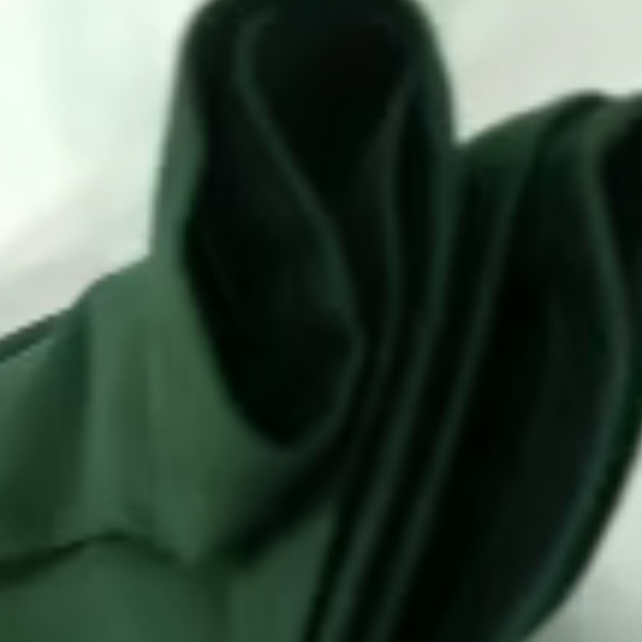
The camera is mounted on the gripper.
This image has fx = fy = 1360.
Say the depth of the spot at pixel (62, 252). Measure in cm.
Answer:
Its depth is about 34.8 centimetres.
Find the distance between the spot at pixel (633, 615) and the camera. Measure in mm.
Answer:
It's about 253 millimetres away.
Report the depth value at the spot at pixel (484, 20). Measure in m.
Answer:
The camera is 0.259 metres from the spot at pixel (484, 20).
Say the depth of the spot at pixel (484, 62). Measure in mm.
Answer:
It's 260 millimetres away.
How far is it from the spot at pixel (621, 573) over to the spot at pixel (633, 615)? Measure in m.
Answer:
Looks like 0.008 metres.
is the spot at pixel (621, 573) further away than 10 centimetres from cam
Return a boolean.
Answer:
true
